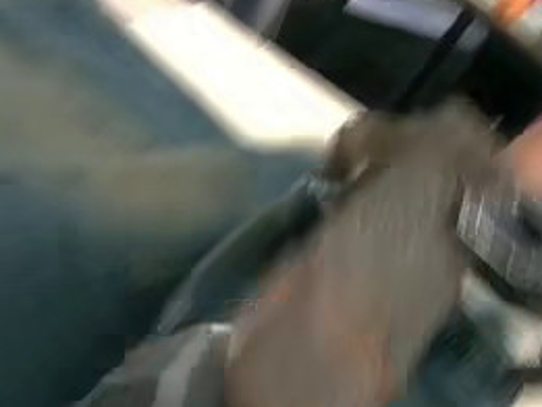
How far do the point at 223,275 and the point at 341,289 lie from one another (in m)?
0.100

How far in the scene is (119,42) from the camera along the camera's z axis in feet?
1.517

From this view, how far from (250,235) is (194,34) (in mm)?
305

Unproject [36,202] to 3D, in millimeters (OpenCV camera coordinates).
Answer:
(-78, 0, 278)

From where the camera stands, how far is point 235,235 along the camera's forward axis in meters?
0.285

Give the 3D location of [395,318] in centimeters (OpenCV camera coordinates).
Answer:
(2.7, 2.5, 17.6)

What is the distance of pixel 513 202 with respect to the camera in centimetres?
19.7

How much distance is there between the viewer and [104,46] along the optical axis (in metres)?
0.444

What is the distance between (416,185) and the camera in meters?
0.190

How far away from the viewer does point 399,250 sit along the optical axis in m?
0.182

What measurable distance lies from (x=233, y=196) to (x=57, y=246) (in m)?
0.115

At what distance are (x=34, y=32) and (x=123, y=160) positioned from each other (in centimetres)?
10.7

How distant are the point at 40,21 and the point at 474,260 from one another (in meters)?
0.302

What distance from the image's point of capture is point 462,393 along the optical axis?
306mm

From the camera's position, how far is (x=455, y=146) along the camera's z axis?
0.201 metres

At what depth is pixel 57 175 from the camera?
0.301m

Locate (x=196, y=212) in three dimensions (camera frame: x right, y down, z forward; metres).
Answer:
(-0.030, 0.004, 0.332)

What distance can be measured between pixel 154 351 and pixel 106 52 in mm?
367
